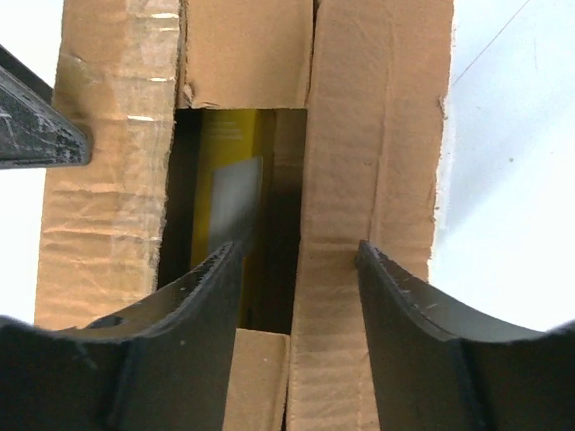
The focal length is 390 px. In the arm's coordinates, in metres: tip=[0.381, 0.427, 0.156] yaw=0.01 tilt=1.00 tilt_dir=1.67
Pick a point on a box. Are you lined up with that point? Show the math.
Box: at (365, 69)
Where the gripper would land if lowered straight down: (301, 235)
Error right in the picture ≈ 0.025 m
Error up in the picture ≈ 0.065 m
Picture right, in the arm's axes = (cos(yaw), sin(yaw)) = (cos(0.01), sin(0.01)) = (1.000, 0.010)
Picture up, in the arm's axes = (-sin(yaw), cos(yaw)) = (-0.010, 1.000)
Move = error right × picture right + error up × picture up = 0.025 × (1.000, 0.010) + 0.065 × (-0.010, 1.000) = (0.024, 0.065) m
Target = tip + move = (0.381, 0.427) + (0.024, 0.065) = (0.405, 0.492) m
Length of the move = √(0.024² + 0.065²) = 0.069 m
Lined up (within 0.02 m)? 0.069 ≥ 0.02, so no
